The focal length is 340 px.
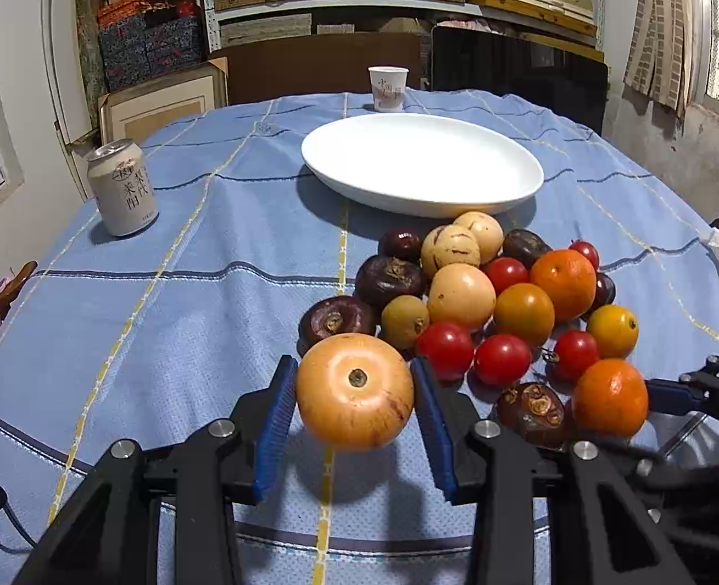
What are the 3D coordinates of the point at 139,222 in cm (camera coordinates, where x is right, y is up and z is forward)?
(-22.0, 6.8, 28.1)

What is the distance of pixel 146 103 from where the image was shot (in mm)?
1073

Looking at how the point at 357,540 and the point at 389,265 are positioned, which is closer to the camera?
the point at 357,540

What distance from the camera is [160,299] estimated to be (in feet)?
0.712

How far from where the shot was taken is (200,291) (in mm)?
223

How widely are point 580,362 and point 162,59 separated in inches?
68.57

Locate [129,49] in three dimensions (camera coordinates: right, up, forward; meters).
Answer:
(-1.061, 1.117, 0.979)

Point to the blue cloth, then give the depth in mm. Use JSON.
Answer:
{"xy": [166, 315], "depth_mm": 206}

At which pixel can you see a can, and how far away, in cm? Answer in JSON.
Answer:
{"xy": [122, 187], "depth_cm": 25.0}

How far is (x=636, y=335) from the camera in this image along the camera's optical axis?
0.491ft

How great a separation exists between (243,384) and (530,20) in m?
1.797

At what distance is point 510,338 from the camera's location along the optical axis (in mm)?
160

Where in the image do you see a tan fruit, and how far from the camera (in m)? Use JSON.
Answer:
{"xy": [356, 391], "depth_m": 0.104}

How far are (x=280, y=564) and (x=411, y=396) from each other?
0.091 meters

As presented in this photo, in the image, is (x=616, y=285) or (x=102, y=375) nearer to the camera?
(x=102, y=375)

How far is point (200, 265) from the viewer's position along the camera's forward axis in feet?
0.799

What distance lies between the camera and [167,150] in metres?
0.447

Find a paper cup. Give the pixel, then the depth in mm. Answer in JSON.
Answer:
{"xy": [387, 88], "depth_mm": 523}

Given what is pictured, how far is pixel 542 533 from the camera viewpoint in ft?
0.340

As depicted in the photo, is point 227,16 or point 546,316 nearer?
point 546,316

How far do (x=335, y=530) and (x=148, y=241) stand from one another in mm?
288

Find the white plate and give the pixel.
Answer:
(422, 194)
